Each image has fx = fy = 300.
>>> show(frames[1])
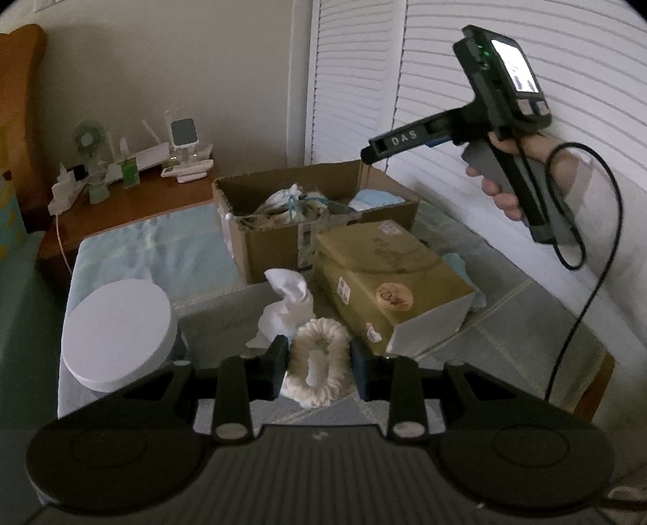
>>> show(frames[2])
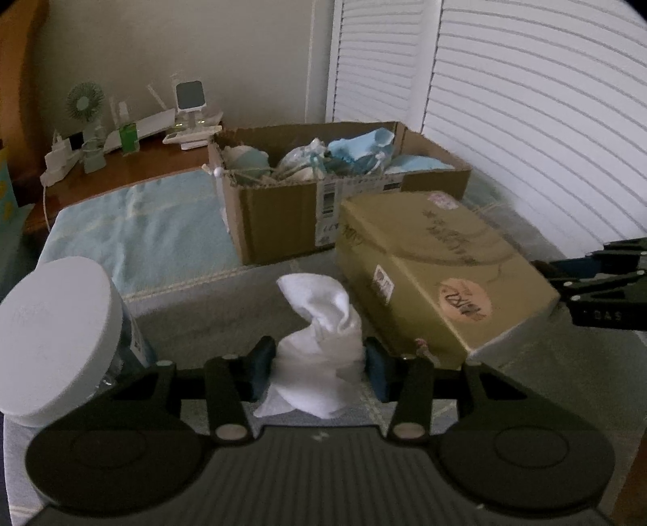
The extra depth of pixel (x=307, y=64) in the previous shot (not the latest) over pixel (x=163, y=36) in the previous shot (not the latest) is 22.9 cm.
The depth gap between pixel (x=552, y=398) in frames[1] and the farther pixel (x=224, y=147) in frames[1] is 68.5 cm.
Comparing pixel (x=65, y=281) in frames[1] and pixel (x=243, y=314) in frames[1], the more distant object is pixel (x=65, y=281) in frames[1].
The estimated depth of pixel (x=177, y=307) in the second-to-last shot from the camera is 28.0 cm.
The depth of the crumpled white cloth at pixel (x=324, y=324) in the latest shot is 13.9 cm.
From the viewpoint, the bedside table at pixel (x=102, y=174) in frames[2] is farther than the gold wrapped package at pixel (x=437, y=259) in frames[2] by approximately 33.0 cm.
